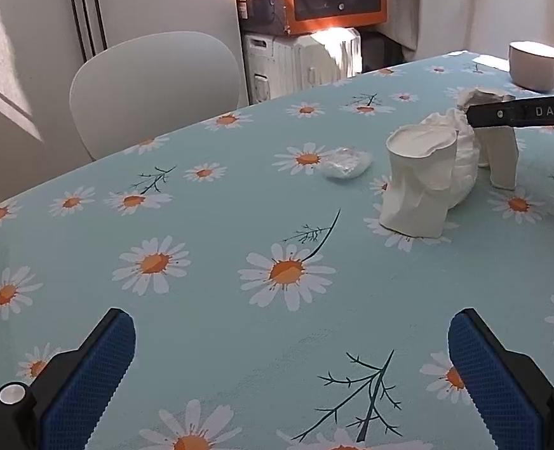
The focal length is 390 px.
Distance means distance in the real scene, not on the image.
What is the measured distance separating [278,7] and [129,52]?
19.18 inches

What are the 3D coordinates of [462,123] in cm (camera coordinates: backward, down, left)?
(-27.5, -7.8, -14.5)

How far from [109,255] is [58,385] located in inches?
9.31

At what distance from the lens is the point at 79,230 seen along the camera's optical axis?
0.325 m

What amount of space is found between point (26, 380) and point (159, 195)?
20.9cm

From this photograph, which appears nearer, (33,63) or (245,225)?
(245,225)

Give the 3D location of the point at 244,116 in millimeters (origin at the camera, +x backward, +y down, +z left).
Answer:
(-494, -140, 43)

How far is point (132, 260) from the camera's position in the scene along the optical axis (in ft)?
0.937

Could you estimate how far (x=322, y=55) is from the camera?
43.26 inches

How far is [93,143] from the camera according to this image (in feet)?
2.465

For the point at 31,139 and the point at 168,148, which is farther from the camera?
the point at 31,139

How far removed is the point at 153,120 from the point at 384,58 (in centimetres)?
99.5

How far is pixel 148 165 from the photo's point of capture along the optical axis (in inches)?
16.05

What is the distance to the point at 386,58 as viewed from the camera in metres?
1.388

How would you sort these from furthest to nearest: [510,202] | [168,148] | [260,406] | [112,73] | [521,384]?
[112,73] > [168,148] > [510,202] > [260,406] > [521,384]

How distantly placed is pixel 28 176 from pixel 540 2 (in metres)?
1.584

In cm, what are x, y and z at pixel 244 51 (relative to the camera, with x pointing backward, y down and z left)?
(-128.2, -60.7, 11.6)

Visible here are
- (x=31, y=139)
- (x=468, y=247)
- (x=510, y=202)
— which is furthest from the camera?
(x=31, y=139)

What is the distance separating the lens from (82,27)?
3.015 ft

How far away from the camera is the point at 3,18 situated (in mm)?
770

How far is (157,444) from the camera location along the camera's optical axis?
169 mm

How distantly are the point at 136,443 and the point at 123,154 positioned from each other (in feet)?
1.154
